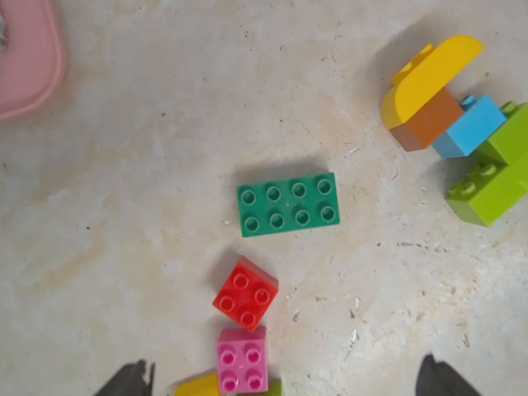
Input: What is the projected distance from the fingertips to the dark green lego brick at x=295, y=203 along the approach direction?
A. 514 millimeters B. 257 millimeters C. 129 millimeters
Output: C.
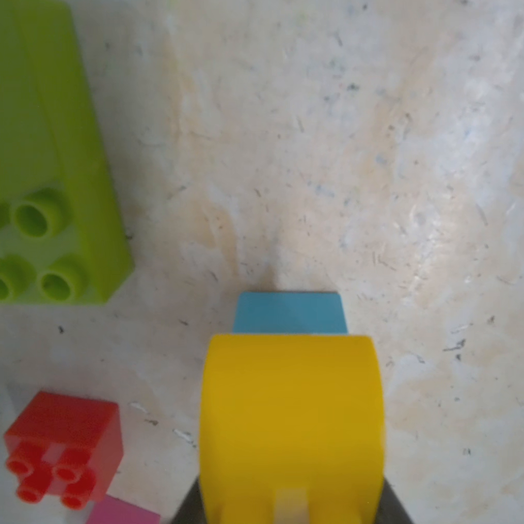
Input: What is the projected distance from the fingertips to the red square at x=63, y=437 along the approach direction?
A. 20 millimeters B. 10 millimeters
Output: A.
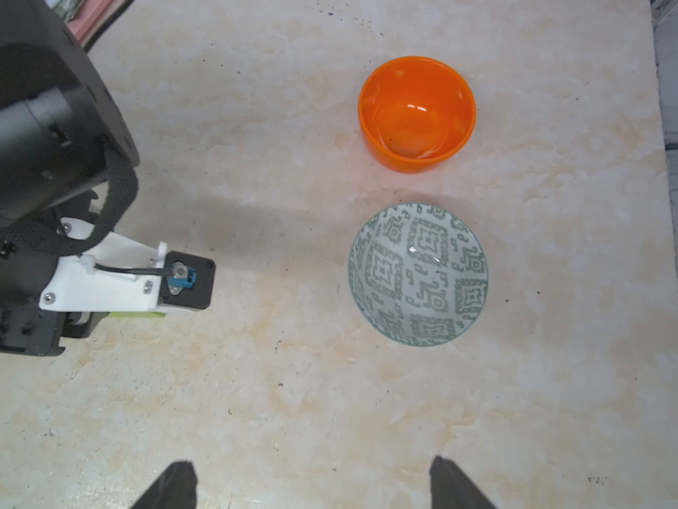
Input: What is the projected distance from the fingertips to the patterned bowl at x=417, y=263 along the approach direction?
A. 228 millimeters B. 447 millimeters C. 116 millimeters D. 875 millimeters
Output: A.
